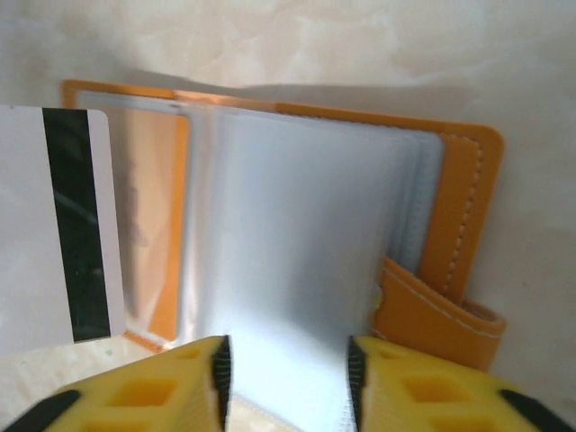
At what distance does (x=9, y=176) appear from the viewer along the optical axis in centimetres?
11.3

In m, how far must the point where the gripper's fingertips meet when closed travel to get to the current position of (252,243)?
0.03

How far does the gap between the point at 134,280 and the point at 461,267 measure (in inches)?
4.61

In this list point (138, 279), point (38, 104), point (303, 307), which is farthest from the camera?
point (38, 104)

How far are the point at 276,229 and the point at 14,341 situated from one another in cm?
10.6

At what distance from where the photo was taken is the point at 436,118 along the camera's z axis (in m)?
0.08

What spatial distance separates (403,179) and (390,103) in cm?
2.2

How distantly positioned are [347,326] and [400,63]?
6.8cm

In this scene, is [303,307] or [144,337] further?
[144,337]

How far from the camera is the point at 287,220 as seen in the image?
97 millimetres

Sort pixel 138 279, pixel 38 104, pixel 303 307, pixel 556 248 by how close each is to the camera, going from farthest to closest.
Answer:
pixel 38 104 > pixel 138 279 > pixel 303 307 > pixel 556 248

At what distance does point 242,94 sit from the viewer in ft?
0.37

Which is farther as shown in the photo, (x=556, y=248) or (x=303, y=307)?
(x=303, y=307)

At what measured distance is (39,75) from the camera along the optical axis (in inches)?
6.97

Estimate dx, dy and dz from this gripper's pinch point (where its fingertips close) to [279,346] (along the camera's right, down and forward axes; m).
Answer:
(-0.003, 0.002, 0.012)

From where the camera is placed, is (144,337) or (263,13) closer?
(263,13)

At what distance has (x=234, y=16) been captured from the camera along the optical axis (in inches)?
4.35

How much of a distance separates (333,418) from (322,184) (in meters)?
0.07

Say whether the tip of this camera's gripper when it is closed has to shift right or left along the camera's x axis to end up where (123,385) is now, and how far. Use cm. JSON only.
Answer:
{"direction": "left", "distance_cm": 3.2}

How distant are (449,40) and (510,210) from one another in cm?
4.1

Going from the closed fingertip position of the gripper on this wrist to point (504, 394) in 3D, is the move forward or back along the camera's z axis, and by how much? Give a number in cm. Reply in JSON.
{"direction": "back", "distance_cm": 3.2}

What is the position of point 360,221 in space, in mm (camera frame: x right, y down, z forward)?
(18, 0, 86)

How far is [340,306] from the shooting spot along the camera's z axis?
0.304 feet

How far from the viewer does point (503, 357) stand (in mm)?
84

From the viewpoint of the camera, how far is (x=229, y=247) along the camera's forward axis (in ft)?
0.36

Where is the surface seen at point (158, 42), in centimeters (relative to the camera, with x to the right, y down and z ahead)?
(-4.8, -6.5, 12.9)

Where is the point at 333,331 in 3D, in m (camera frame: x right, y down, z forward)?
(0.012, 0.030, 0.095)
